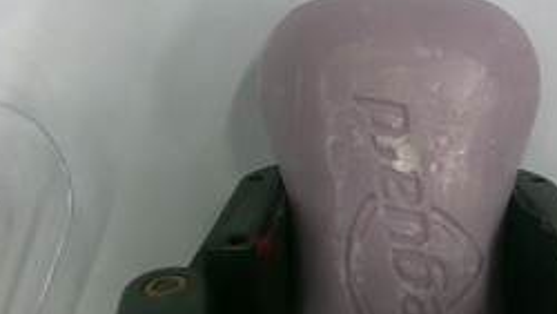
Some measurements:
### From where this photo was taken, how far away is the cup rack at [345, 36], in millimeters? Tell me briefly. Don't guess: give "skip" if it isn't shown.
skip

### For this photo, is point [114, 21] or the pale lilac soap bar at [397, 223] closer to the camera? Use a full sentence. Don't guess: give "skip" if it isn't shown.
Checking point [114, 21] against the pale lilac soap bar at [397, 223], the one with less depth is the pale lilac soap bar at [397, 223].

